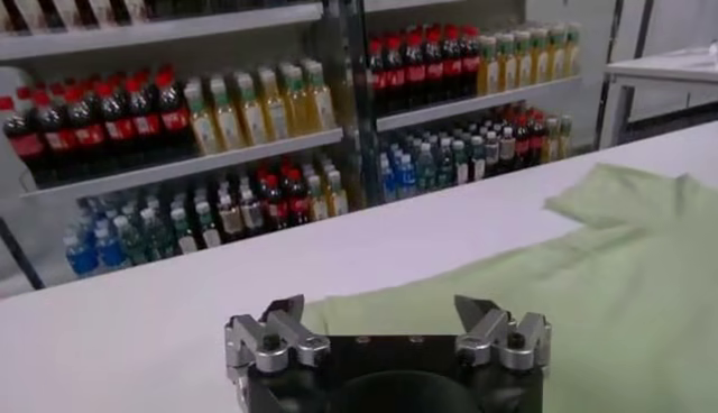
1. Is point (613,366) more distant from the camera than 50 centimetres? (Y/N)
N
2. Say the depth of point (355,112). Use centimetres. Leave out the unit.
109.4
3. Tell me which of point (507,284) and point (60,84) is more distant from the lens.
point (60,84)
